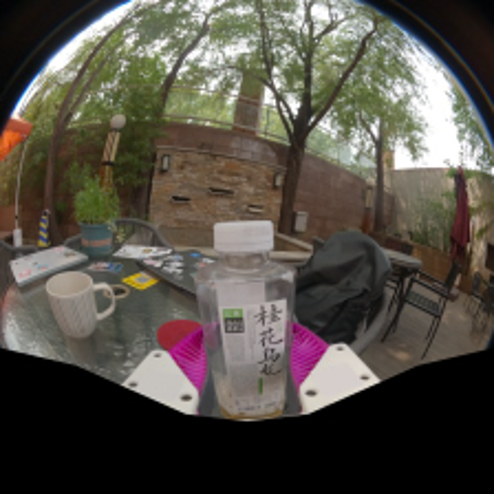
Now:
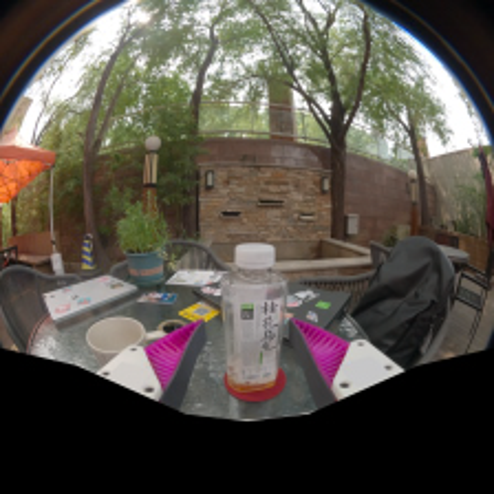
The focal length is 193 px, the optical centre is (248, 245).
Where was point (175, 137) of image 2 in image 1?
[139, 118]
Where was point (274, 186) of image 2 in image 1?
[227, 176]
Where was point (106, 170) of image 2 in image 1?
[71, 145]
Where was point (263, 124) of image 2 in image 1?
[228, 115]
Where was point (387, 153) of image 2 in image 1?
[348, 159]
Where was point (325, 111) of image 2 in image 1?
[292, 110]
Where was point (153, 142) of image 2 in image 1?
[118, 120]
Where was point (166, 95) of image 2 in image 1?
[141, 75]
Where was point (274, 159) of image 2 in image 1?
[232, 150]
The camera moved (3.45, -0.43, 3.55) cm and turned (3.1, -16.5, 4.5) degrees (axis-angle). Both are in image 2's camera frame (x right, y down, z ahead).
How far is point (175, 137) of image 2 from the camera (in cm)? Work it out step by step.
Match in image 1: (139, 118)
Lens distortion: too large to triangulate
Depth by eye ≈ 254.0 cm
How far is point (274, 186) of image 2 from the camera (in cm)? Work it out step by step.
Match in image 1: (227, 176)
Lens distortion: small
Corrected for the turn = (227, 176) rotated by (-3.1, 16.5, -4.5) degrees = (278, 187)
Disparity in x = 278 - 274 = 4 px, too small to triangulate
Depth by eye ≈ 325.3 cm
